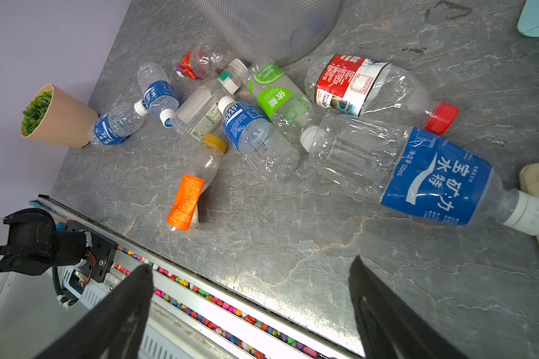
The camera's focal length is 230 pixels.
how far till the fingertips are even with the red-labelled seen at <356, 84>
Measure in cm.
22.3 cm.
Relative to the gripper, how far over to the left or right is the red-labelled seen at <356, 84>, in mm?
133 mm to the right.
